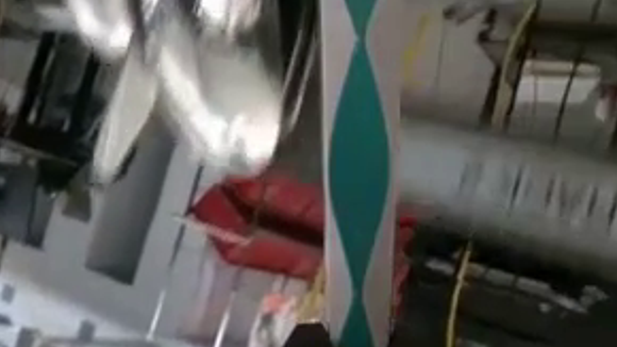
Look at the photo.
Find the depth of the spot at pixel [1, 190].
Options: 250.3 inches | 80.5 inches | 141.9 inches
141.9 inches
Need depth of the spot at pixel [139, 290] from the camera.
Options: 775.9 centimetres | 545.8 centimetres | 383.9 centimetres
383.9 centimetres
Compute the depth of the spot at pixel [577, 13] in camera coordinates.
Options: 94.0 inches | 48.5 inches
94.0 inches
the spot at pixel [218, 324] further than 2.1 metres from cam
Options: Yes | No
Yes
